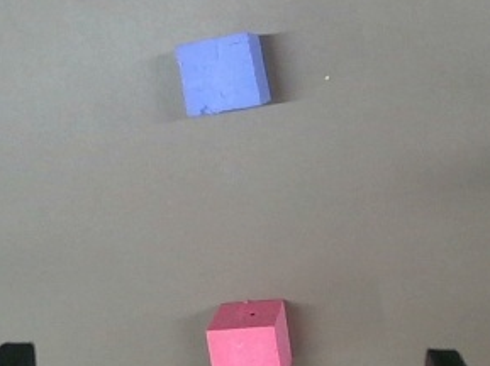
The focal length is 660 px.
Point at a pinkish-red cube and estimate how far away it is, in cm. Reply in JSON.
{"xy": [246, 332], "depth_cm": 55.4}
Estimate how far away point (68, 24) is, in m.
0.598
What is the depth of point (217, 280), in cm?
61.2
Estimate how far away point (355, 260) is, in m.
0.592
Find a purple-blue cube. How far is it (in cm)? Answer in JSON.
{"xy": [224, 78], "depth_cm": 52.6}
